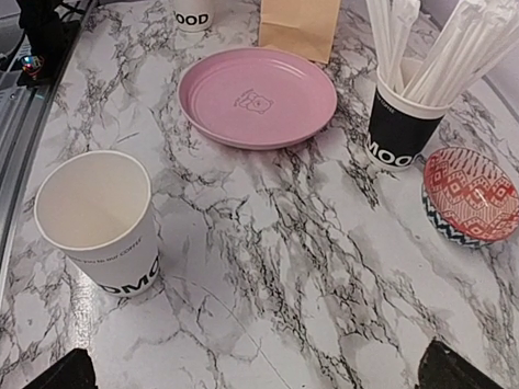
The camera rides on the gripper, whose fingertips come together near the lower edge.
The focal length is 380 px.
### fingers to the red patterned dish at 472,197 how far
378mm

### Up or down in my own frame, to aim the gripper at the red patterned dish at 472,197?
Down

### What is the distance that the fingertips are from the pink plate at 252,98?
421mm

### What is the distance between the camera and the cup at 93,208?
291mm

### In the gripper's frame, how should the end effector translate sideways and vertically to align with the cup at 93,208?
Left 132mm, then down 58mm

